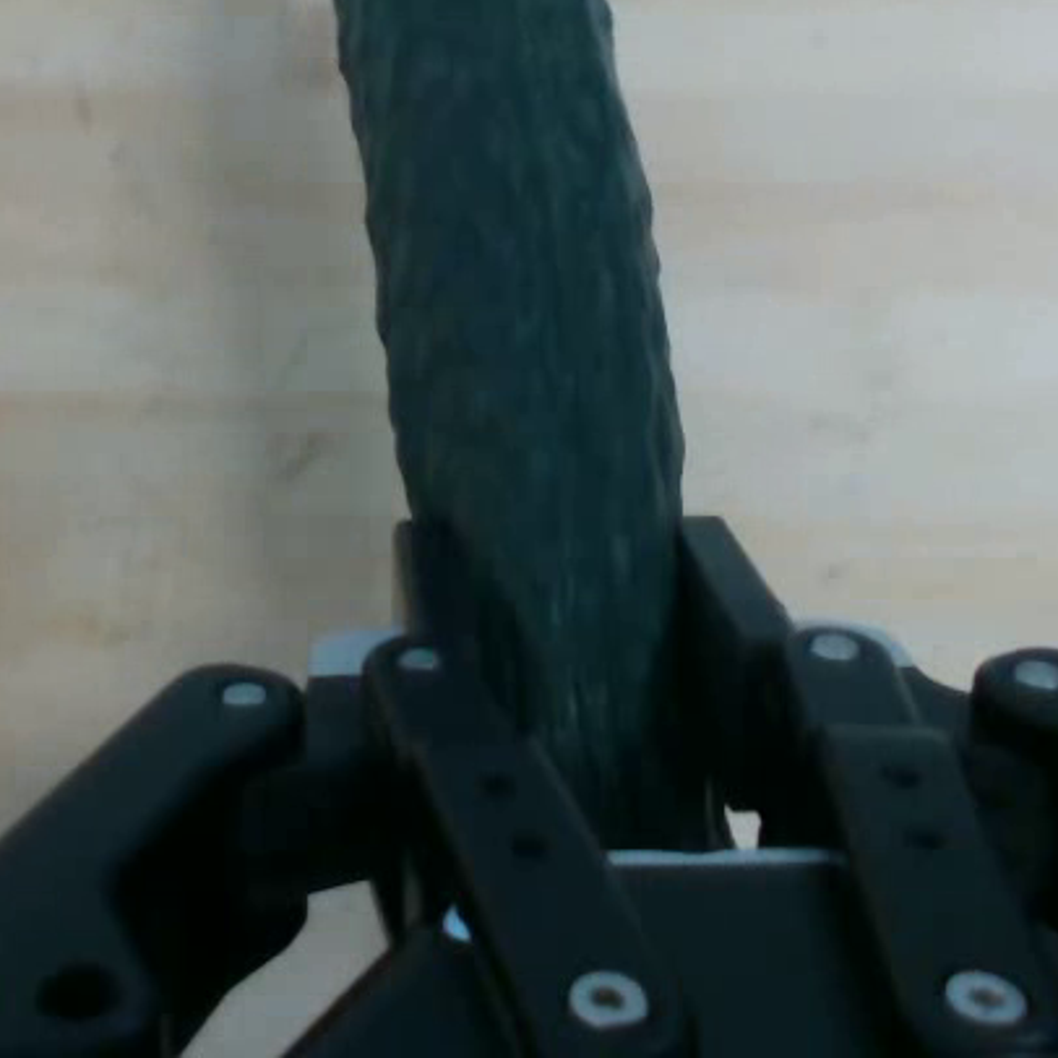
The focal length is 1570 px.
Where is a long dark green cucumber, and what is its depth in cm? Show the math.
Pixel: (506, 191)
Endpoints: (385, 344), (661, 302)
Size in the image = sqrt((661 - 385)**2 + (344 - 302)**2) = 279 px
True size ~ 3.3 cm
Depth = focal length * true size / size in the image = 1570 * 3.3 / 279 = 18.6 cm
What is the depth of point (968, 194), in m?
0.329
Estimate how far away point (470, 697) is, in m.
0.137
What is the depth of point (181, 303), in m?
0.312
